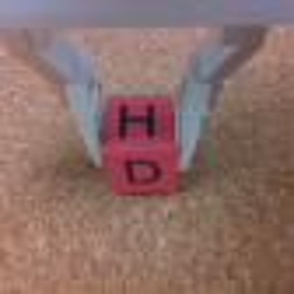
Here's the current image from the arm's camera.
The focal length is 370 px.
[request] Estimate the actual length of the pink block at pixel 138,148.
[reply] 51 mm
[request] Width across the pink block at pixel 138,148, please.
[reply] 33 mm
